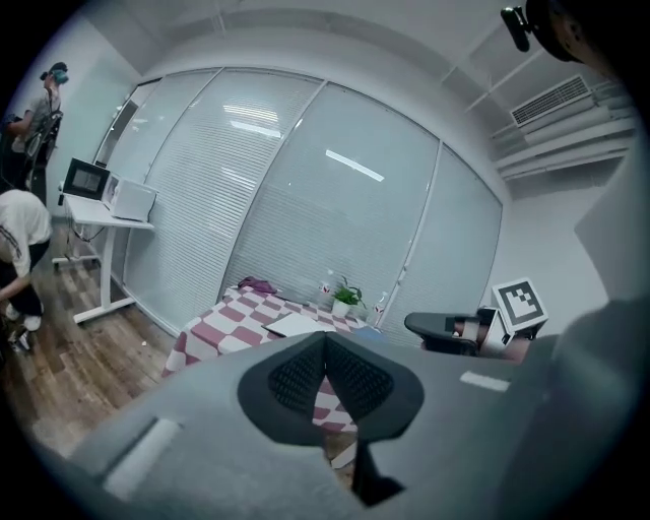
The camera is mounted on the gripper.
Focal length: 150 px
Relative to the camera, the spot at (363, 335) sits at a depth of 27.3 inches.
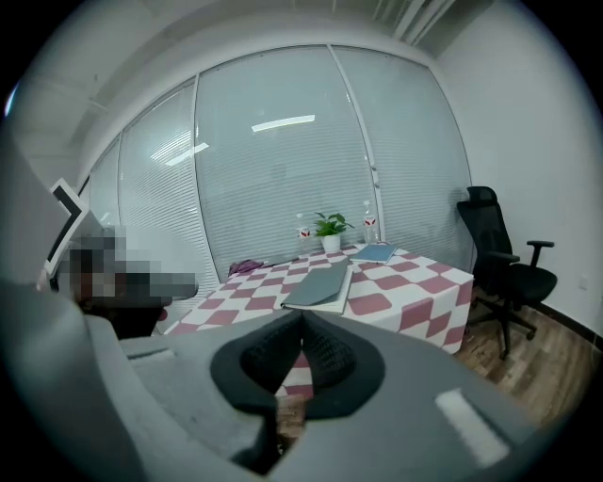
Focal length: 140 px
Relative to the camera, the spot at (240, 245) sits at a depth of 33.2 inches.
